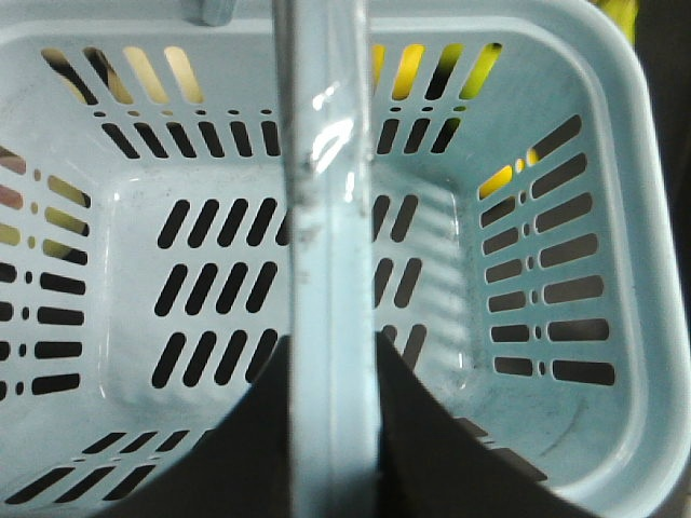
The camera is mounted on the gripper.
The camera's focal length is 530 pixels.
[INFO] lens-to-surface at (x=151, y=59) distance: 229 mm.
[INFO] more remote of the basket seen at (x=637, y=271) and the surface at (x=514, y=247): The surface at (x=514, y=247).
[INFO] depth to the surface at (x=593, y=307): 217 mm.
